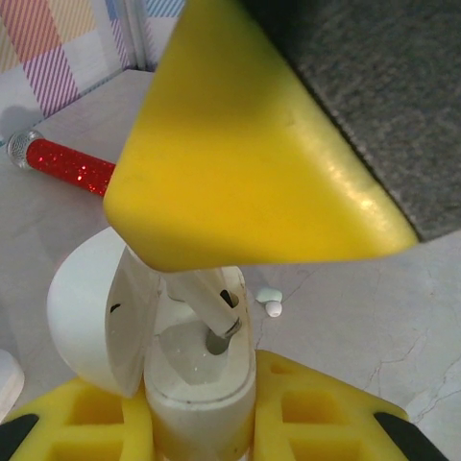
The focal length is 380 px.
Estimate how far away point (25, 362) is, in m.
0.286
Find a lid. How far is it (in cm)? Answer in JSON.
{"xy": [104, 292], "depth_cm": 6.0}
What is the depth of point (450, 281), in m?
0.300
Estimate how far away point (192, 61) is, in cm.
3.3
